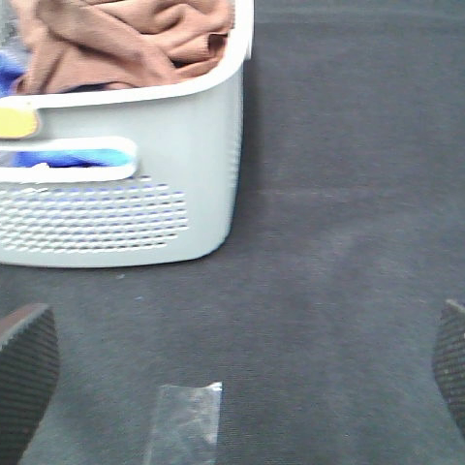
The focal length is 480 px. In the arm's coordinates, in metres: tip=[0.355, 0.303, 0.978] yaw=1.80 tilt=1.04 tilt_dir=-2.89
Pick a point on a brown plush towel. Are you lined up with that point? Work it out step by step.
Brown plush towel: at (124, 39)
Where the gripper would land if it went straight down: below the picture
Offset right in the picture: about -0.115 m
Offset up in the picture: about 0.354 m
Picture right, in the arm's axes = (cos(yaw), sin(yaw)) = (cos(1.80), sin(1.80)) = (-0.227, 0.974)
Picture up, in the arm's axes = (-sin(yaw), cos(yaw)) = (-0.974, -0.227)
Move = offset right * picture right + offset up * picture up = -0.115 * (-0.227, 0.974) + 0.354 * (-0.974, -0.227) = (-0.319, -0.192) m
Target = tip + move = (0.355, 0.303) + (-0.319, -0.192) = (0.036, 0.111) m
Distance to move = sqrt((-0.319)^2 + (-0.192)^2) = 0.372 m
Lined up (within 0.02 m)? 0.372 >= 0.02, so no
